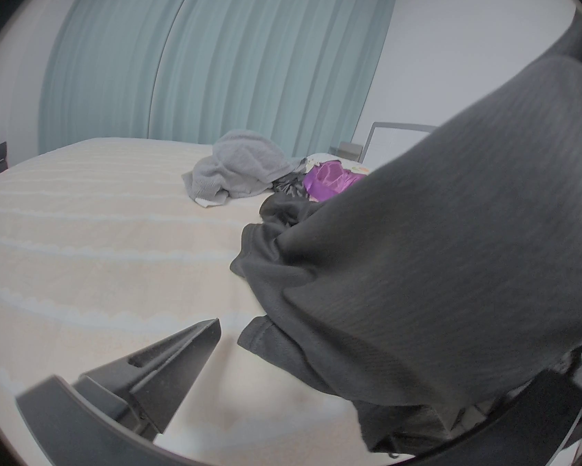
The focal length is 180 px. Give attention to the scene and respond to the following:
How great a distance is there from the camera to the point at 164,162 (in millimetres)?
444

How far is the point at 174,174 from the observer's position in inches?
14.44

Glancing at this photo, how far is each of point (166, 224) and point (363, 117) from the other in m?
1.683

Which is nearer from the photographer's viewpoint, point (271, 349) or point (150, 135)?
point (271, 349)

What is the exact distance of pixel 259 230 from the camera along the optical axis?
0.177 meters

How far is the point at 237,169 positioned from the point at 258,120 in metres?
1.211

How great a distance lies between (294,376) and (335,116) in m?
1.735

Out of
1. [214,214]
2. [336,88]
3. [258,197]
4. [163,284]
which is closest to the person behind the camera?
[163,284]

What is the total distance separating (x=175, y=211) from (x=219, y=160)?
0.376 feet

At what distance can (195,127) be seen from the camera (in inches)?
45.86

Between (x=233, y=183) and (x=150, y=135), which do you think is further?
(x=150, y=135)

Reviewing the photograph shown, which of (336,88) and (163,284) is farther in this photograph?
(336,88)

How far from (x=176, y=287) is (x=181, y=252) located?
48mm

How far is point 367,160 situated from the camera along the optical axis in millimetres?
1173

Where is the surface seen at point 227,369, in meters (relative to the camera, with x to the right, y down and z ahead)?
(-0.041, 0.084, 0.090)

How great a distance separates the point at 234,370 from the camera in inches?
3.58

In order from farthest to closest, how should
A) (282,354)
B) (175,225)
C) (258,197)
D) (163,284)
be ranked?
(258,197), (175,225), (163,284), (282,354)

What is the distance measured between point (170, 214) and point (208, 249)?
97mm

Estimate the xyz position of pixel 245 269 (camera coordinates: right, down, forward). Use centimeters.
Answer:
(-4.0, 3.1, 15.0)

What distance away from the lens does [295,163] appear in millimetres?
432

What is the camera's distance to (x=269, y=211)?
9.22 inches

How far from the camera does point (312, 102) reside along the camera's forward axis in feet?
4.110

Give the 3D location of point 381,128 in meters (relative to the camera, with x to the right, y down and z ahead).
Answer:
(0.628, -0.741, 1.047)
